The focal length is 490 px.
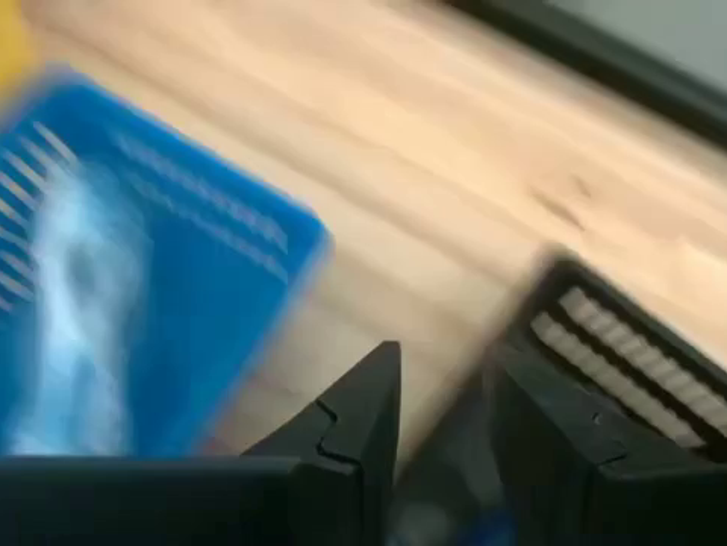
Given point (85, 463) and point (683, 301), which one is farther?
point (683, 301)

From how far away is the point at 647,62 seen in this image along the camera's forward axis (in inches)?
9.92

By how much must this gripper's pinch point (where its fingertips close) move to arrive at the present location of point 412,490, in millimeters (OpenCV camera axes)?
(-1, 65, 80)

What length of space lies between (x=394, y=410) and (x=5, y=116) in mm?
165

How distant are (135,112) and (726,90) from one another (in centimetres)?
28.8

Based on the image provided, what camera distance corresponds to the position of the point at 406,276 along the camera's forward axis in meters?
0.22

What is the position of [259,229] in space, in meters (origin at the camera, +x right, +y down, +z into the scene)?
(-0.038, -0.016, 0.186)

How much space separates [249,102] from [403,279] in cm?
11.6

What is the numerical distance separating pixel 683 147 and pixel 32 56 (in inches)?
12.84

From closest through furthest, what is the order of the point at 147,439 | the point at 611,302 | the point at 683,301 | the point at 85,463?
the point at 85,463
the point at 611,302
the point at 147,439
the point at 683,301

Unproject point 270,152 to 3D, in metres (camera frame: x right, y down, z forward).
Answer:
(-0.043, -0.057, 0.237)

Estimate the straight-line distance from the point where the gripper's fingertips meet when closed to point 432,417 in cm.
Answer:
10.1

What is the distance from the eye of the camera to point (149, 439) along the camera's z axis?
190 mm

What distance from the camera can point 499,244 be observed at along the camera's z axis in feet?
0.75

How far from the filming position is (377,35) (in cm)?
26.5

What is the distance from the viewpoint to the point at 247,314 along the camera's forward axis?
0.21 metres

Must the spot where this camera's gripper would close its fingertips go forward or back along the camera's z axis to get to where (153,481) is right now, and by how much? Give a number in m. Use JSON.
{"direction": "back", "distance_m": 0.073}

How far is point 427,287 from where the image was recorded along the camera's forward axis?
0.717 ft

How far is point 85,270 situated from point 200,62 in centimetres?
12.9

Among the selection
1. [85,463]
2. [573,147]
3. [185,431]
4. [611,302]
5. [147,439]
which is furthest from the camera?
[573,147]

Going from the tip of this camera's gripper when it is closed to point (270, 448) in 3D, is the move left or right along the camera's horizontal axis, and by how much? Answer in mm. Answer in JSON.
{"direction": "left", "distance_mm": 31}

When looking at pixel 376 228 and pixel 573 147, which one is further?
pixel 573 147

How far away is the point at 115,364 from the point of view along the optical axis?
18.6 centimetres

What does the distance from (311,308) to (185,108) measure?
11.7 centimetres

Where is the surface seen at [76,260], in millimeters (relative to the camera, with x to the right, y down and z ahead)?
(-97, -4, 175)

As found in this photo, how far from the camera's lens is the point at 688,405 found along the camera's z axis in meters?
0.17
